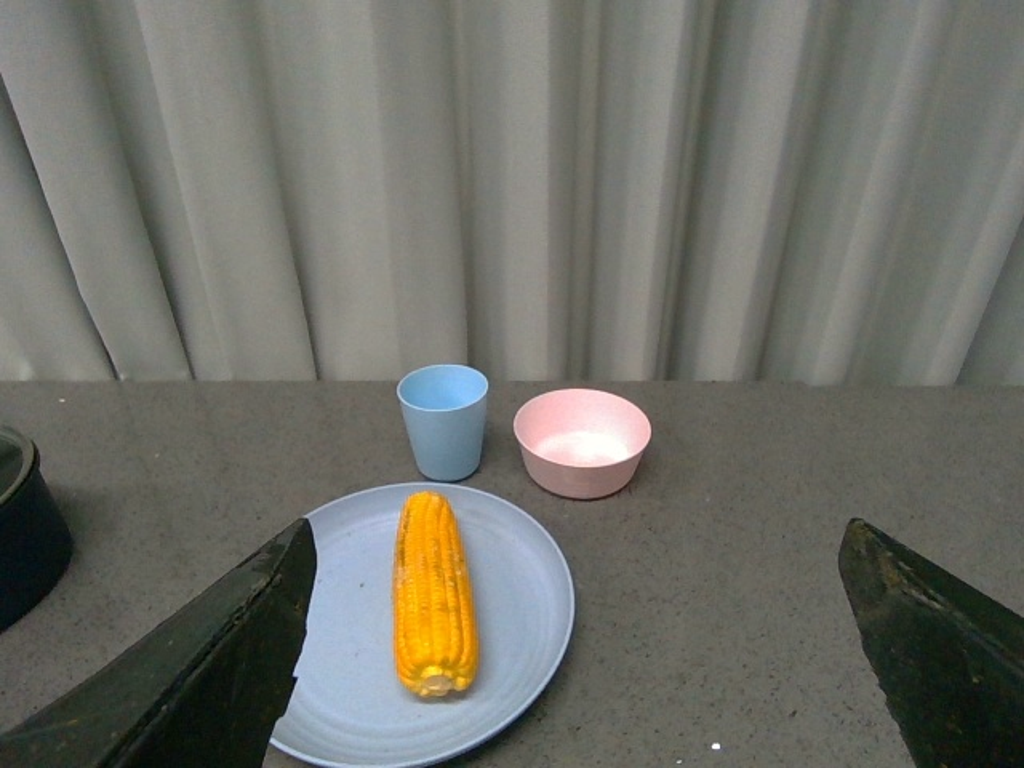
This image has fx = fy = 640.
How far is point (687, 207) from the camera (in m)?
0.656
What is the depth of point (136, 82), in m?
0.573
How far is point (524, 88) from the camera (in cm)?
57.3
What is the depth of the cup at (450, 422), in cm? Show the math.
True size ≈ 6.5 cm
Opposite edges: (405, 422), (484, 422)
Size in the image = 484 − 405 = 79 px
Distance = focal length × true size / size in the image = 640 × 6.5 / 79 = 52.7 cm
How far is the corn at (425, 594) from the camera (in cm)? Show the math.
True size ≈ 4.9 cm
Opposite edges: (392, 595), (471, 593)
Size in the image = √((471 − 392)² + (595 − 593)²) = 79 px
Distance = focal length × true size / size in the image = 640 × 4.9 / 79 = 39.7 cm
